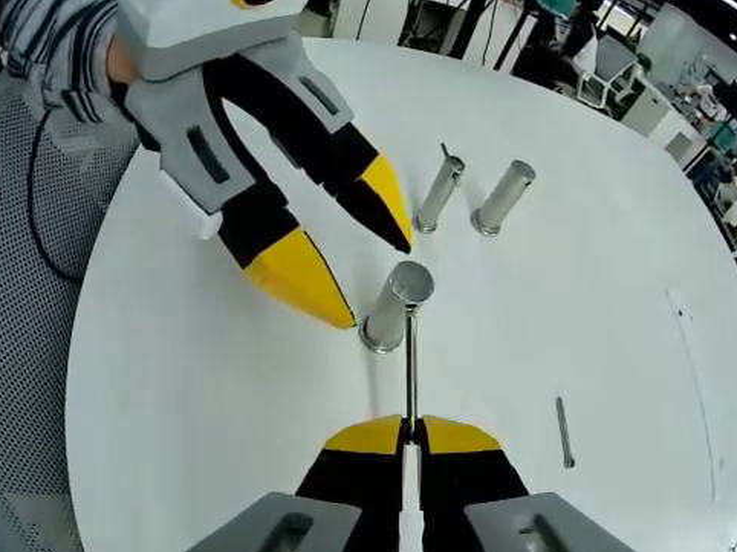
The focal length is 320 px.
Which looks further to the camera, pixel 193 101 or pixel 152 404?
pixel 152 404

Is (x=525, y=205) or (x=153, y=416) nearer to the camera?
(x=153, y=416)

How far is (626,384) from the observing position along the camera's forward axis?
19.6 centimetres

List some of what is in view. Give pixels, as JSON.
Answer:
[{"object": "held cotter pin", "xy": [409, 375]}]

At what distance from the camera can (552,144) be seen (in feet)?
1.17

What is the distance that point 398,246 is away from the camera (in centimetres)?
16.0

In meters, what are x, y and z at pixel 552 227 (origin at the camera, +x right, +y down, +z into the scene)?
(0.173, -0.046, 0.268)

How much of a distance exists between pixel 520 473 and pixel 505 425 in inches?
1.33

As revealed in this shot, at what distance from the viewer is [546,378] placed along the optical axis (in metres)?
0.19

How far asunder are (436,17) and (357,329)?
2.51 m

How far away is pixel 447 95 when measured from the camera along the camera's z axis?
356 millimetres

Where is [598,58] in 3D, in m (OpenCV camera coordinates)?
(1.620, -1.588, 1.490)

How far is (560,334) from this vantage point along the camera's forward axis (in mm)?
209

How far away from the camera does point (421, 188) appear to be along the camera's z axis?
0.25 metres

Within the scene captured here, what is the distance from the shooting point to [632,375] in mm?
201

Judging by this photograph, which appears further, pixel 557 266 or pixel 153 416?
pixel 557 266

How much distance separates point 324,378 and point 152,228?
0.525 ft

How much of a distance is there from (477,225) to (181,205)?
210 mm
